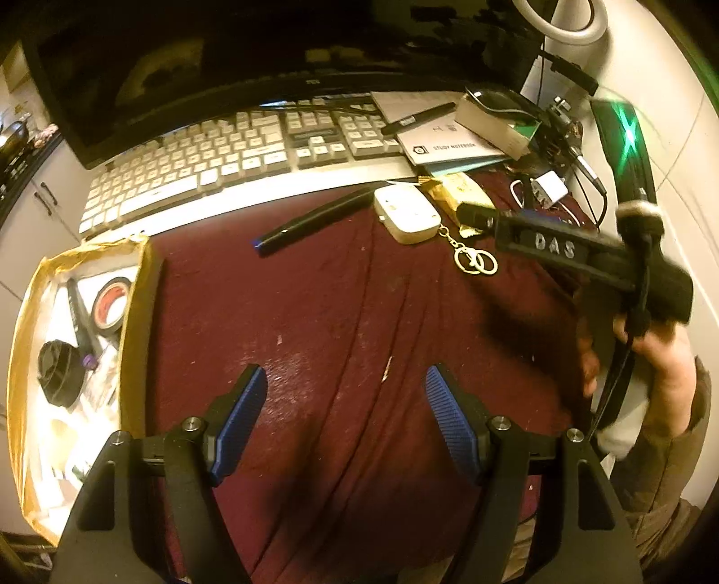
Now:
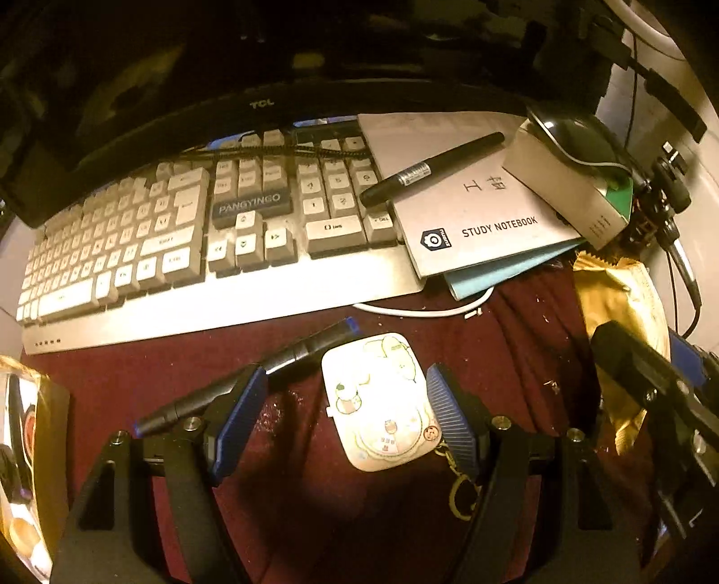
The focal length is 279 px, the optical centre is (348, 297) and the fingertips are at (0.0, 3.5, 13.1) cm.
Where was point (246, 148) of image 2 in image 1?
[303, 106]
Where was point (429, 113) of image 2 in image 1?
[411, 92]
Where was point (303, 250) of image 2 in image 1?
[350, 155]
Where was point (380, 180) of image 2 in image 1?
[387, 124]
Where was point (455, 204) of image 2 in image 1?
[429, 135]
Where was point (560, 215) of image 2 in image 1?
[490, 143]
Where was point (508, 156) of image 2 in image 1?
[457, 113]
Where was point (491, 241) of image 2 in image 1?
[449, 153]
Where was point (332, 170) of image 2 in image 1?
[360, 119]
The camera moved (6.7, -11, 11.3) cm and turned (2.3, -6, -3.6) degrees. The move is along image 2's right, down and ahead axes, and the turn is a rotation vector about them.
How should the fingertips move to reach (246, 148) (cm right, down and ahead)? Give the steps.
Same point in image 1: (303, 106)
Lens distortion: too large to triangulate
Estimated depth: about 17.4 cm
Right of the camera: about -7.5 cm
Down from the camera: about -11.0 cm
Offset = (right, down, depth) - fingertips = (-7.5, -11.0, 17.4) - (0.0, 3.5, 13.1) = (-7.5, -14.5, 4.3) cm
Would closing now pinch that exact spot? no
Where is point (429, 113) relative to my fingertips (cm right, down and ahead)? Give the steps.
Same point in image 1: (411, 92)
Lens distortion: too large to triangulate
Estimated depth: about 17.4 cm
Right of the camera: about 6.2 cm
Down from the camera: about -14.1 cm
Offset = (right, down, depth) - fingertips = (6.2, -14.1, 17.4) - (0.0, 3.5, 13.1) = (6.2, -17.6, 4.3) cm
Would closing now pinch that exact spot? no
